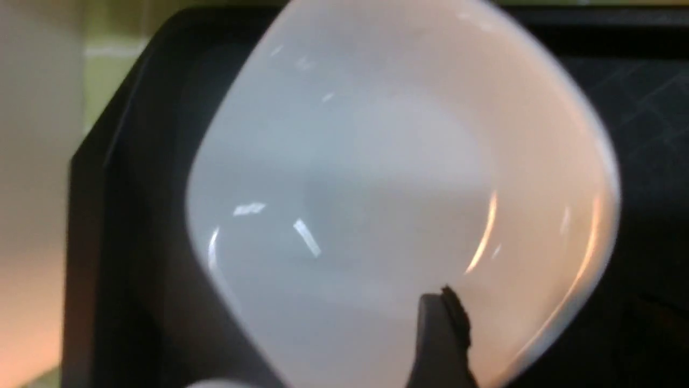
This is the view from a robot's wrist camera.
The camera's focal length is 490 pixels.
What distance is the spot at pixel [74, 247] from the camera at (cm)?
22.0 cm.

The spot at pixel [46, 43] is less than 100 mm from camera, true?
No.

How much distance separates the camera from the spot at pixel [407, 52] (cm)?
15.6 cm.

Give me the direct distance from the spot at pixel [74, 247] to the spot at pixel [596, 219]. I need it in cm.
21.1 cm.

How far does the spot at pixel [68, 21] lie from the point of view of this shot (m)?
0.250 m.

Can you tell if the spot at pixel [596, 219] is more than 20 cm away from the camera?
No.

